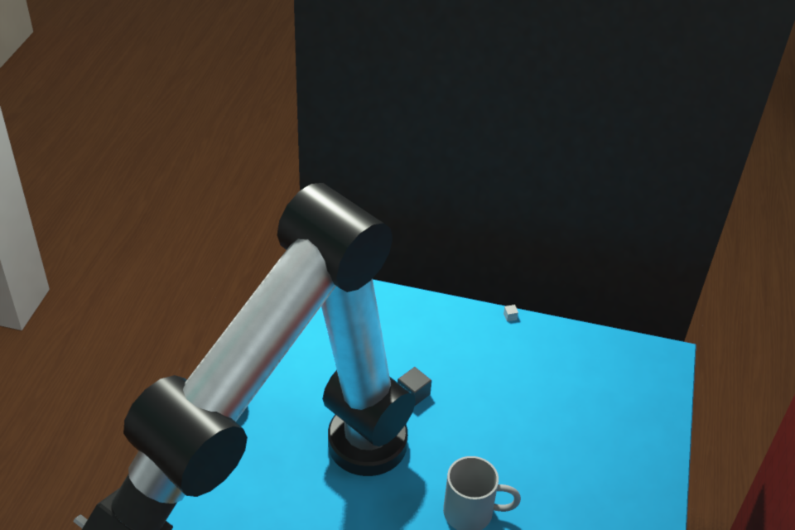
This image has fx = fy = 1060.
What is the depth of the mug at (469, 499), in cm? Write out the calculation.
Actual size ≈ 10.2 cm
Edges: (447, 521), (497, 473)
Size in pixels = √((497 − 447)² + (521 − 473)²) = 69 px
Depth = focal length × actual size / size in pixels = 1060 × 10.2 / 69 = 156.7 cm
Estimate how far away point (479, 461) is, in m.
1.564
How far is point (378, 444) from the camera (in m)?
1.579
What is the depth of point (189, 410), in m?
1.178
